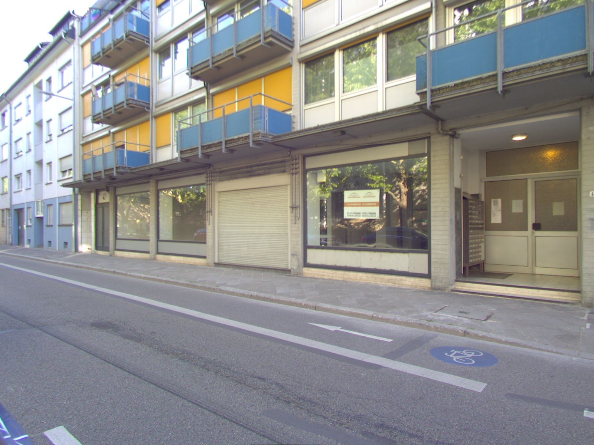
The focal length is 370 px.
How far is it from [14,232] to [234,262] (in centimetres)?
2822

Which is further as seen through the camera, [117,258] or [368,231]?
[368,231]

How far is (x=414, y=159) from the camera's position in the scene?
8.66 meters

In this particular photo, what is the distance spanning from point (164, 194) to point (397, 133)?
10.9m

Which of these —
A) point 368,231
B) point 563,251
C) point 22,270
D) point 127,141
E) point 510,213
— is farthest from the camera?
point 368,231

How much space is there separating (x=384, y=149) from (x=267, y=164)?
3836 millimetres

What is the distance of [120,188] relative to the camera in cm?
1775

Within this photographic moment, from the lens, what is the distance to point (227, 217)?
12.6 meters

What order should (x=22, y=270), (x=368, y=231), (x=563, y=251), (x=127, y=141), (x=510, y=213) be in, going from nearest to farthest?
(x=563, y=251) → (x=510, y=213) → (x=22, y=270) → (x=127, y=141) → (x=368, y=231)

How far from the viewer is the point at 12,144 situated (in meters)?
30.6

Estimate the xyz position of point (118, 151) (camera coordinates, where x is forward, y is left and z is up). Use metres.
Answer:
(14.65, 7.19, 2.77)

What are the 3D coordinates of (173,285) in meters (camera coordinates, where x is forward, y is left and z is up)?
(10.26, 3.44, -1.73)

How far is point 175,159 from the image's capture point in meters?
12.8

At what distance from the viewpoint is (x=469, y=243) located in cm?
847

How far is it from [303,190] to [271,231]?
168 centimetres

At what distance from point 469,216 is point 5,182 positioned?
132 feet

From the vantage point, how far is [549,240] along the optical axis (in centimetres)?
886

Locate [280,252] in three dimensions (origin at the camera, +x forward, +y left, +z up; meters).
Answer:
(11.00, 0.49, -0.88)

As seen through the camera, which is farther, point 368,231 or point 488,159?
point 368,231

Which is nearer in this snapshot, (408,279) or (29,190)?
(408,279)

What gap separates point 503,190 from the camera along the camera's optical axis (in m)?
9.45

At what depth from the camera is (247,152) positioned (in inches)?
433

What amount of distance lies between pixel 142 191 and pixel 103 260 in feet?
12.0
